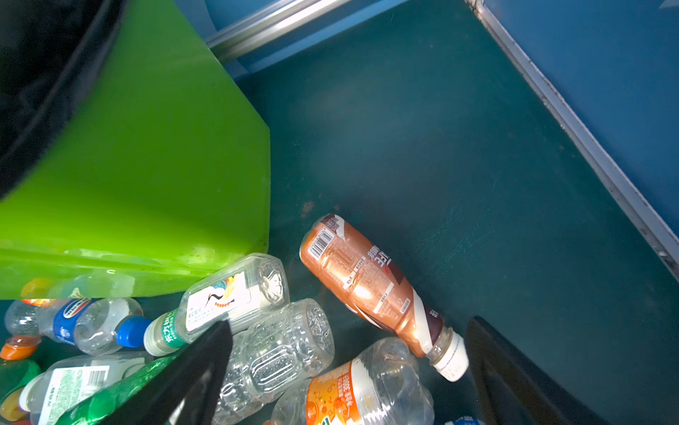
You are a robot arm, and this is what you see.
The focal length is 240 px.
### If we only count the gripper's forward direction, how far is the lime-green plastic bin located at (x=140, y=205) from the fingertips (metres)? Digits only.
0.08

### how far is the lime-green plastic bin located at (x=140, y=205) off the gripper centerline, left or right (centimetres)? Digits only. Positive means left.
13

